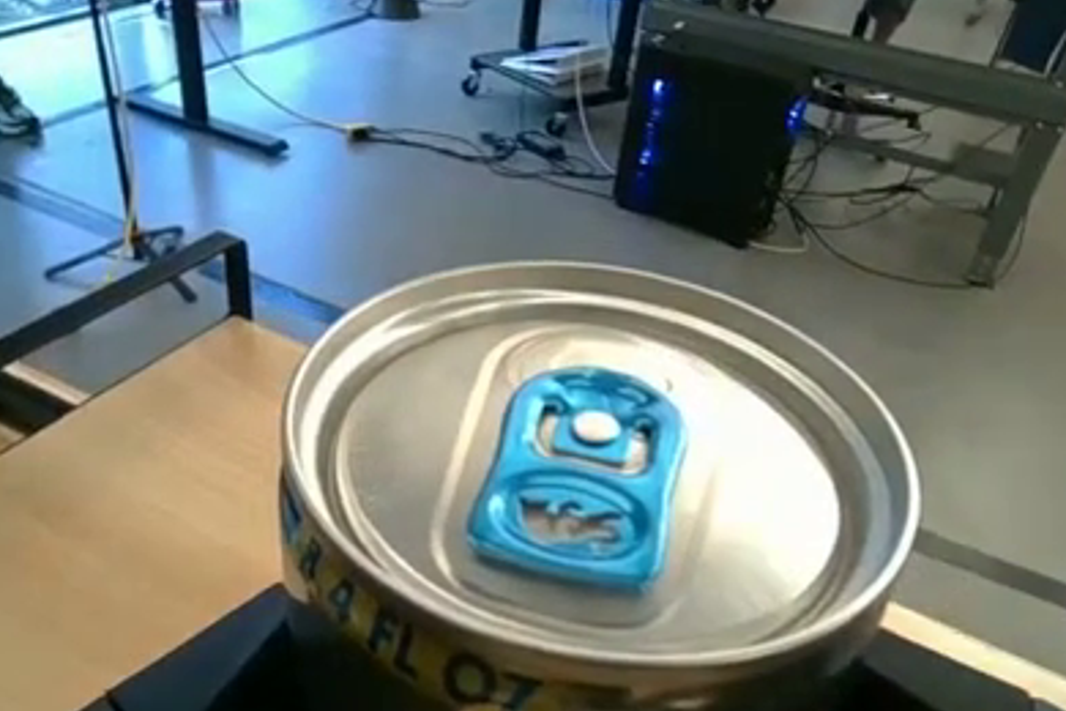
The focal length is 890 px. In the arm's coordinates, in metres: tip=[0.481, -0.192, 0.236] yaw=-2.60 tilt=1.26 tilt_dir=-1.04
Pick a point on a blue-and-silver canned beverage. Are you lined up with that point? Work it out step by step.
Blue-and-silver canned beverage: at (599, 482)
Where the gripper would land if it went straight down: (559, 617)
Offset right in the picture ≈ 0.000 m
Offset up in the picture ≈ -0.014 m, ignoring height (the point only appears above the landing spot because of the viewpoint)
Picture right, in the arm's axes = (cos(yaw), sin(yaw)) = (cos(-2.60), sin(-2.60)) = (-0.857, -0.516)
Picture up, in the arm's axes = (-sin(yaw), cos(yaw)) = (0.516, -0.857)
Move = offset right * picture right + offset up * picture up = 0.000 * (-0.857, -0.516) + (-0.014) * (0.516, -0.857) = (-0.007, 0.012) m
New position = tip + move = (0.481, -0.192) + (-0.007, 0.012) = (0.474, -0.180) m
Distance to move = sqrt((-0.007)^2 + 0.012^2) = 0.014 m
Lined up (within 0.02 m)? 0.014 < 0.02, so yes
